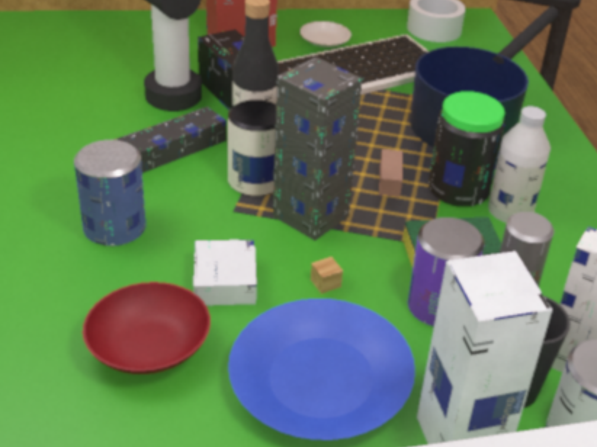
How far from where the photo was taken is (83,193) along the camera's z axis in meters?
1.051

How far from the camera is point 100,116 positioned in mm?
1316

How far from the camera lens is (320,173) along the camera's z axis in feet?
3.432

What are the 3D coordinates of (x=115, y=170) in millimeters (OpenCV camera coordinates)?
(-206, -61, 1028)

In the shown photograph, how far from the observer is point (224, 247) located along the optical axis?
105.1 cm

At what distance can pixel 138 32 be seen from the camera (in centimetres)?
152.6

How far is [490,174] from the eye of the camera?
115.4 centimetres

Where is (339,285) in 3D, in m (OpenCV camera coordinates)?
(0.049, 0.073, 1.046)

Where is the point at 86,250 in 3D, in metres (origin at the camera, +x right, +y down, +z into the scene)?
(-0.250, 0.031, 1.086)

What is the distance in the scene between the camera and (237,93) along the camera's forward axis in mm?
1181

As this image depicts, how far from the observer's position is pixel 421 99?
1270mm

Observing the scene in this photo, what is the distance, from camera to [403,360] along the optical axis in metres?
0.936

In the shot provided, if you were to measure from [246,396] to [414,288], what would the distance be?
23.0 centimetres

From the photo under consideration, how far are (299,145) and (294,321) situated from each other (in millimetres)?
210
